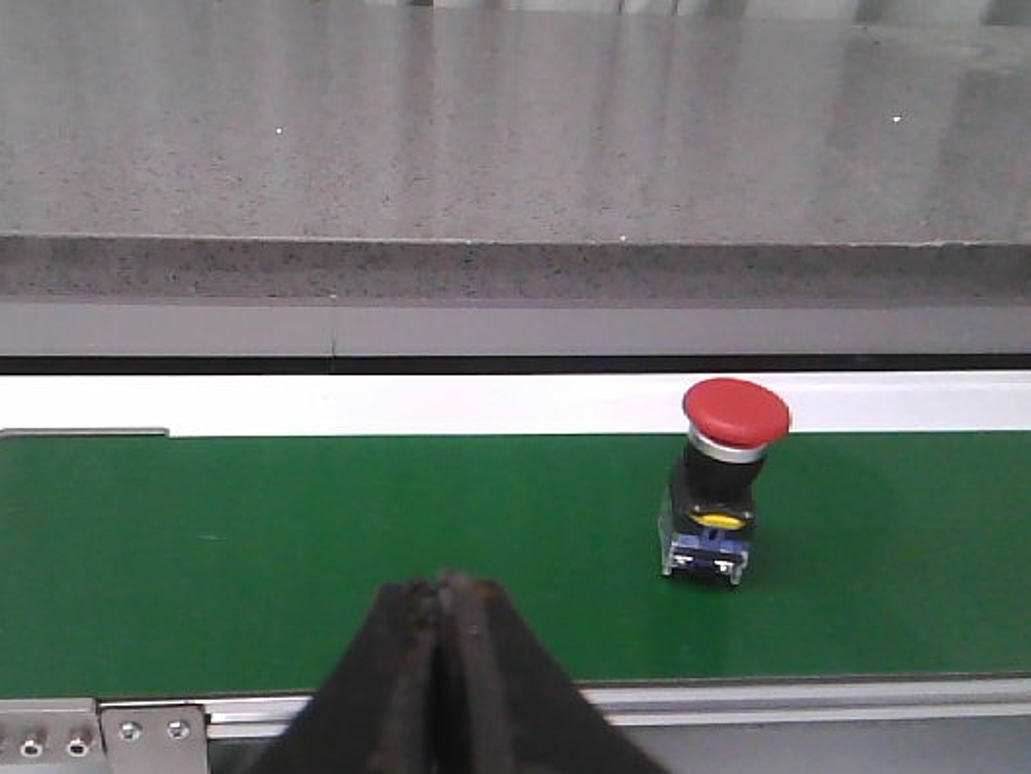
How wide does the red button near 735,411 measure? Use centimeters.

around 3.7cm

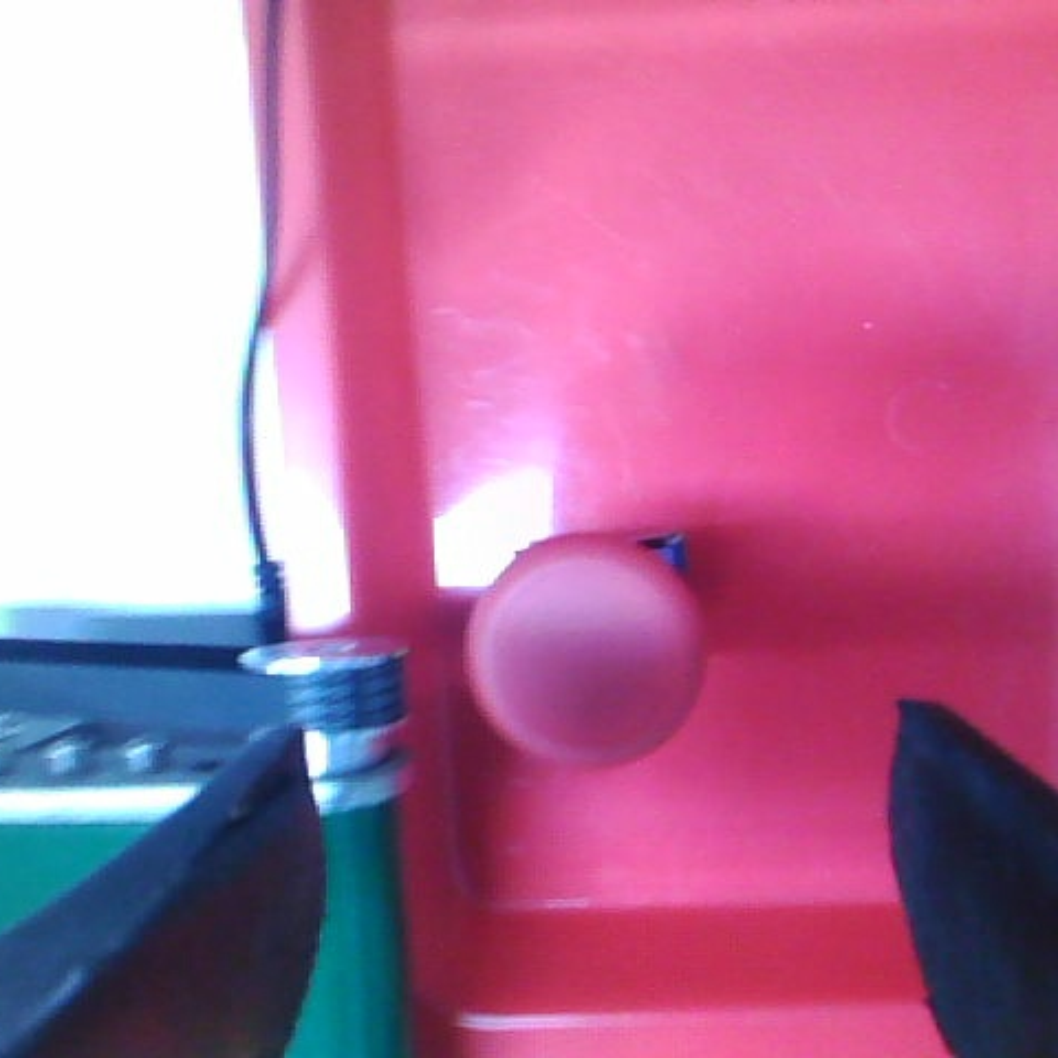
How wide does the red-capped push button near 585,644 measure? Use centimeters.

around 3.8cm

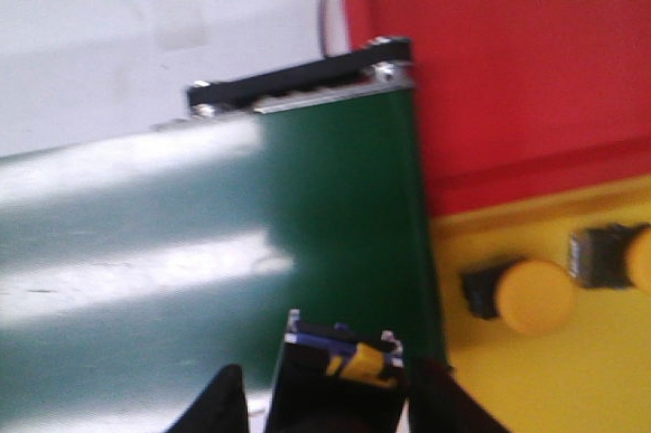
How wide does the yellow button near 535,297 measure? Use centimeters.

around 3.9cm

